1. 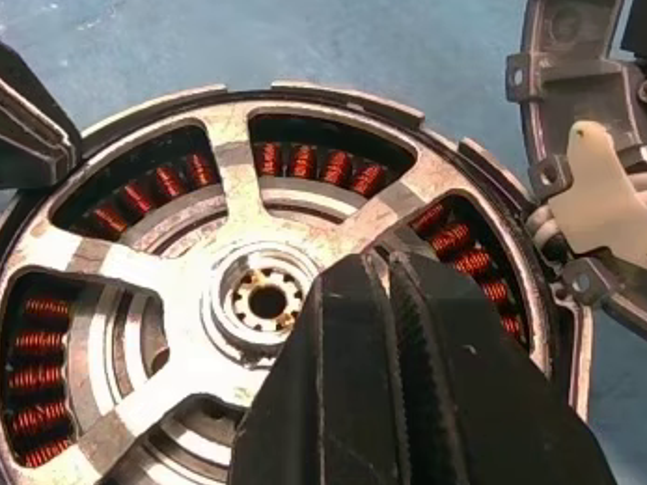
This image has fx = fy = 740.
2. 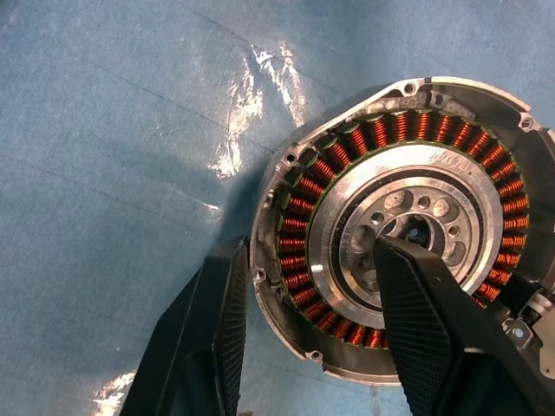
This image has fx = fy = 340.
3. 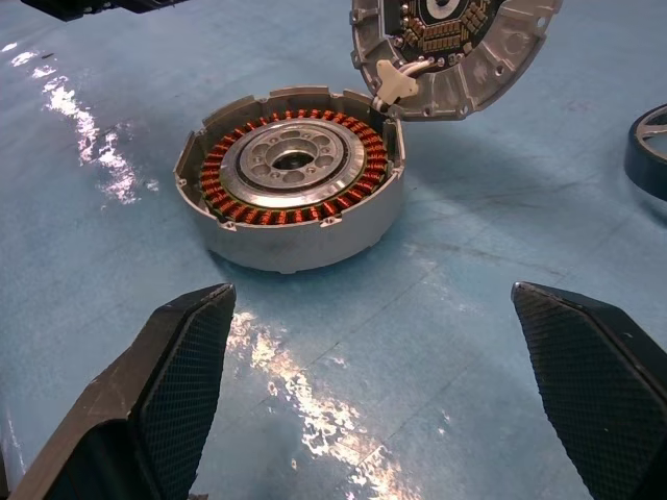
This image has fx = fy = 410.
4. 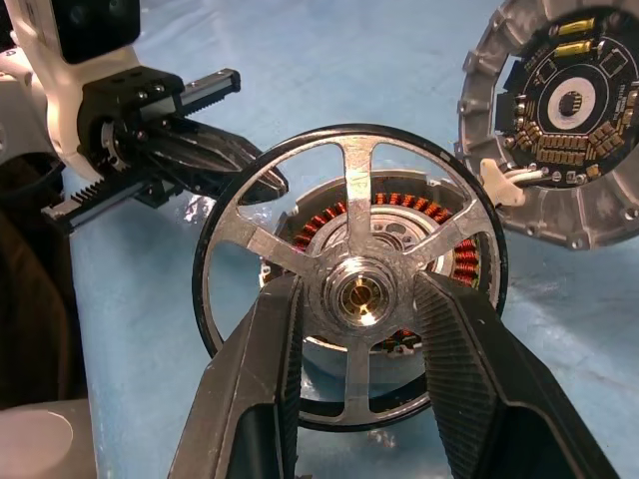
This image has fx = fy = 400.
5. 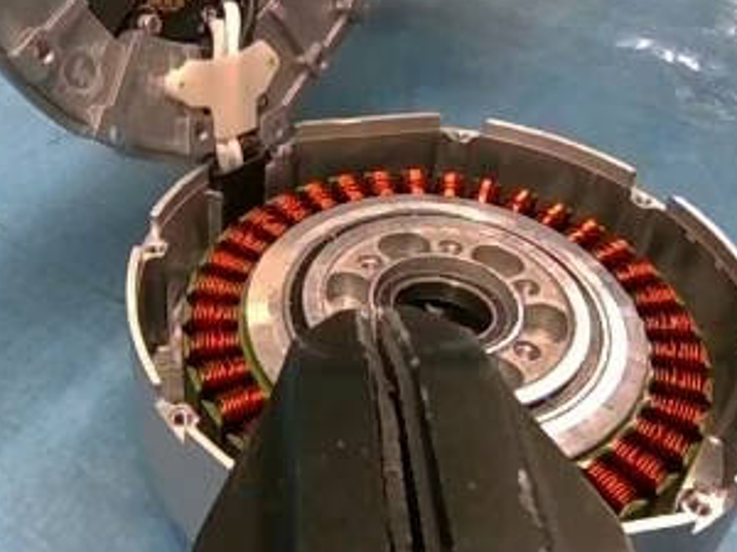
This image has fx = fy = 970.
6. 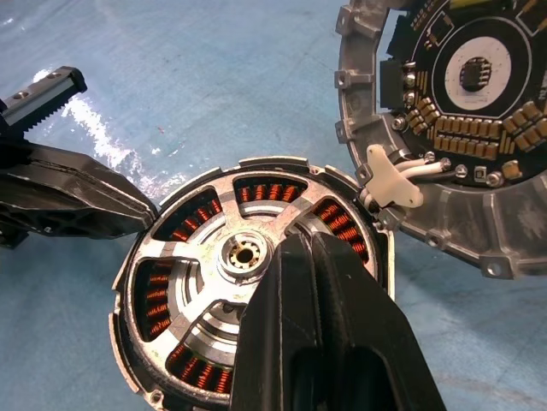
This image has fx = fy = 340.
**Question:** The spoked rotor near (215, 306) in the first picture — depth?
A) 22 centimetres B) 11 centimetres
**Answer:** B) 11 centimetres

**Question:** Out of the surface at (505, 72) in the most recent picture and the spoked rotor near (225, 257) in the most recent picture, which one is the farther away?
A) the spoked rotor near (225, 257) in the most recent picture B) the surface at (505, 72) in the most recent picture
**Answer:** A) the spoked rotor near (225, 257) in the most recent picture

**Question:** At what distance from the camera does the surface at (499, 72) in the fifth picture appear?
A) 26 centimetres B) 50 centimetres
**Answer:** A) 26 centimetres

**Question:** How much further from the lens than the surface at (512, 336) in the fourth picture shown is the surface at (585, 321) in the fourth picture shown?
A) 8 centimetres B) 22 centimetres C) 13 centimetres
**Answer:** A) 8 centimetres

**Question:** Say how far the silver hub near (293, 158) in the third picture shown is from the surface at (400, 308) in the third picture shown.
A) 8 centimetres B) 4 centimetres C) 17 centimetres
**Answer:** A) 8 centimetres

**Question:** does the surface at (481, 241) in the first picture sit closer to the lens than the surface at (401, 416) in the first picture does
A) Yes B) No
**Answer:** B) No

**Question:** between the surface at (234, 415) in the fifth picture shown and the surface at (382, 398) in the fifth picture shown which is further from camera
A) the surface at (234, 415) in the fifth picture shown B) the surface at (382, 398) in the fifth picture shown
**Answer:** A) the surface at (234, 415) in the fifth picture shown

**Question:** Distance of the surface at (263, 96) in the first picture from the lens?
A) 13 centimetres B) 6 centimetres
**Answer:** A) 13 centimetres

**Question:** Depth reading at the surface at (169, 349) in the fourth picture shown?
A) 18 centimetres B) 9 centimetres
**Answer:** A) 18 centimetres

